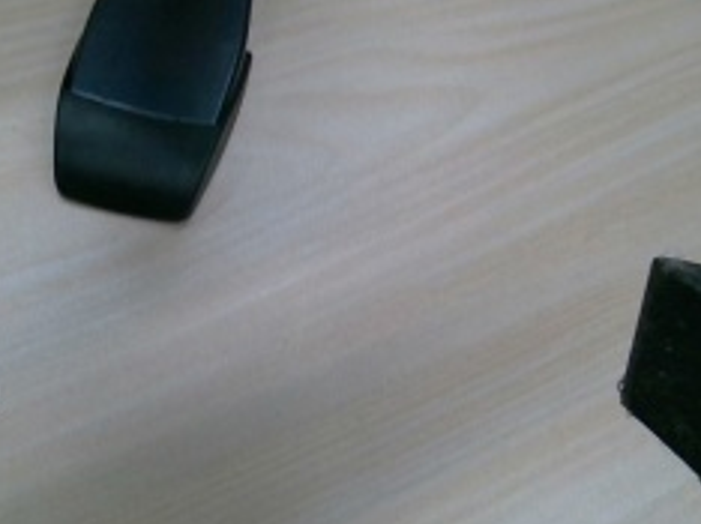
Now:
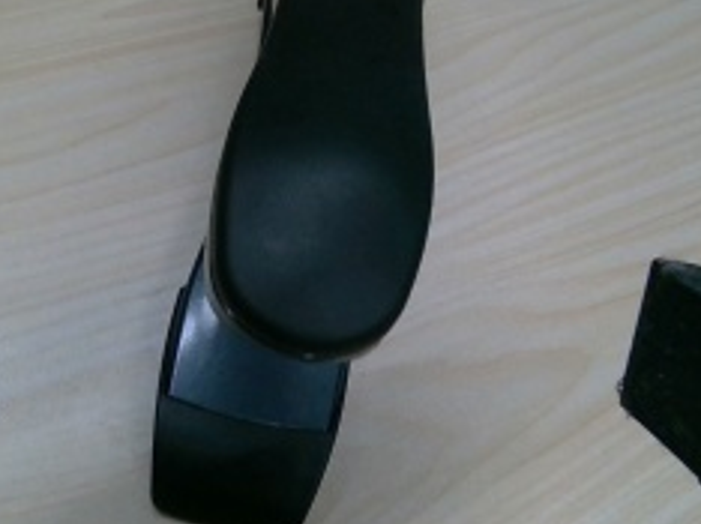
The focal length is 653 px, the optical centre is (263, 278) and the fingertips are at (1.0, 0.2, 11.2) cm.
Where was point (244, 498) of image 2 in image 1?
[137, 183]
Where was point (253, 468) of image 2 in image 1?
[145, 156]
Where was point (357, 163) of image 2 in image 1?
out of view
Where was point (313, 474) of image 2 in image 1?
[201, 164]
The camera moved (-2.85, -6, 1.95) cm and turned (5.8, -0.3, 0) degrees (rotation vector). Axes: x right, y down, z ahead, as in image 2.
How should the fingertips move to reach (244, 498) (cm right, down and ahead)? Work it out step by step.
Match in image 1: (137, 183)
Lens distortion: small
With the camera's turn undone = (137, 183) rotated by (-5.8, 0.3, 0) degrees = (142, 250)
Disparity in y = 250 - 498 = -248 px
Pixels from centre = 250 - 278 = -28 px
Depth = (focal length * move down - pixels from centre * move ahead) / disparity = (653 * (-6) - (-28) * 1.95) / (-248) = (-3918 - (-54.6)) / (-248) = -3863.4 / (-248) = 15.6 cm
Right of the camera = (x - centre x) * depth / focal length = (244 - 263) * 15.6 / 653 = -0.5 cm
Down from the camera = (y - centre y) * depth / focal length = (498 - 278) * 15.6 / 653 = 5.3 cm
Offset = (right, down, depth) - fingertips = (-0.5, 5.3, 15.6) - (1.0, 0.2, 11.2) = (-1.5, 5.1, 4.4) cm
Between the fingers? no
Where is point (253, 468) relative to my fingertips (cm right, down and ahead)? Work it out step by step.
Match in image 1: (145, 156)
Lens distortion: small
With the camera's turn undone = (145, 156) rotated by (-5.8, 0.3, 0) degrees = (150, 223)
Disparity in y = 223 - 468 = -245 px
Pixels from centre = 223 - 278 = -55 px
Depth = (focal length * move down - pixels from centre * move ahead) / disparity = (653 * (-6) - (-55) * 1.95) / (-245) = (-3918 - (-107.25)) / (-245) = -3810.75 / (-245) = 15.6 cm
Right of the camera = (x - centre x) * depth / focal length = (253 - 263) * 15.6 / 653 = -0.2 cm
Down from the camera = (y - centre y) * depth / focal length = (468 - 278) * 15.6 / 653 = 4.5 cm
Offset = (right, down, depth) - fingertips = (-0.2, 4.5, 15.6) - (1.0, 0.2, 11.2) = (-1.2, 4.3, 4.4) cm
Between the fingers? no
